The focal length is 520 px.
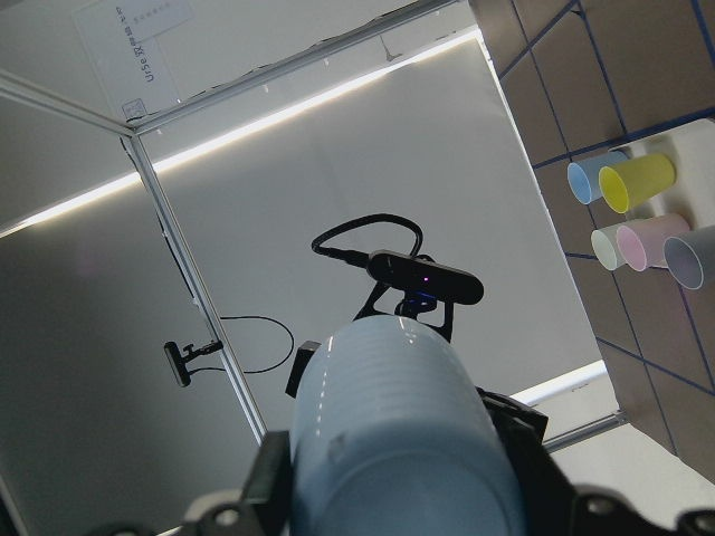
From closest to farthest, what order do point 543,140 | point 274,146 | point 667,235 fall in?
1. point 667,235
2. point 543,140
3. point 274,146

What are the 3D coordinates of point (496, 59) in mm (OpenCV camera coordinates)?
(334, -509, 1267)

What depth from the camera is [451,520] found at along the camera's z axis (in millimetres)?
128

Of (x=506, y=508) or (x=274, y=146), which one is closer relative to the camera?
(x=506, y=508)

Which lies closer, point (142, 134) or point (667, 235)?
point (667, 235)

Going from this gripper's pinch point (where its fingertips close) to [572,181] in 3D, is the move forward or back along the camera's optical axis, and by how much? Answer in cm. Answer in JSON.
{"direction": "forward", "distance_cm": 75.7}

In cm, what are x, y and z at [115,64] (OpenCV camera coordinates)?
(-115.1, -96.2, 244.3)

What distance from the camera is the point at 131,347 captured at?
252.1cm

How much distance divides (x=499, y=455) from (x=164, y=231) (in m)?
1.31

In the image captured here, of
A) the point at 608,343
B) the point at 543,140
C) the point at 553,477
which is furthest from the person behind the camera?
the point at 608,343

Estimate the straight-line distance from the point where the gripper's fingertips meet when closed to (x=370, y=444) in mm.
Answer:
41

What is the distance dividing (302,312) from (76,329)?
1.10 metres

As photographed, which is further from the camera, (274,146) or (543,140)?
(274,146)

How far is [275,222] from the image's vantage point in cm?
246.6

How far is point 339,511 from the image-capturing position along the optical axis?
0.12 metres

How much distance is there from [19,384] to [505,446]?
299.7cm

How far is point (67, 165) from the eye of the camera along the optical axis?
2.43 metres

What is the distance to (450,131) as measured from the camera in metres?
2.42

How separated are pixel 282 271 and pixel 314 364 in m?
2.33

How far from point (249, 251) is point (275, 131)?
1.900 ft

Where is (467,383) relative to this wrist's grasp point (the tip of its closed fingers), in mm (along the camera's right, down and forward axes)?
(22, -21, 5)

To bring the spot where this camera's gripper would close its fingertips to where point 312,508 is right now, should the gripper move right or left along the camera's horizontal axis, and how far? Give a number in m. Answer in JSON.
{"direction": "left", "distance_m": 0.023}

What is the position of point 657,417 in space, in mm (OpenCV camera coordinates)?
(675, 338, 1174)

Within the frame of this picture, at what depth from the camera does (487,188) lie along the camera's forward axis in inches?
96.22

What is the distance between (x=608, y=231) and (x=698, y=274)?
7.64 inches

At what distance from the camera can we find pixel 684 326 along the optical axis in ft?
2.98

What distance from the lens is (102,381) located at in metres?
2.54
